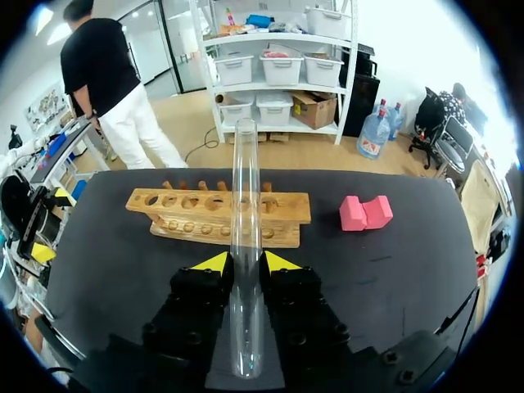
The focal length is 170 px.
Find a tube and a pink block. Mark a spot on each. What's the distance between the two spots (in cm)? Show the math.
Tube: pixel (246, 302), depth ~ 8.8 cm
Pink block: pixel (354, 219), depth ~ 21.3 cm
Gap across the image ~ 15.1 cm
Depth gap = 21.3 - 8.8 = 12.5 cm
Total distance = sqrt(gap across the image**2 + depth gap**2) = sqrt(15.1**2 + 12.5**2) = 19.6 cm
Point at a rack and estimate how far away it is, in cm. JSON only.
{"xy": [217, 89], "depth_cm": 120.6}
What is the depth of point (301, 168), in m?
1.380
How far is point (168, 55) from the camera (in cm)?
224.1
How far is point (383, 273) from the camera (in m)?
0.185
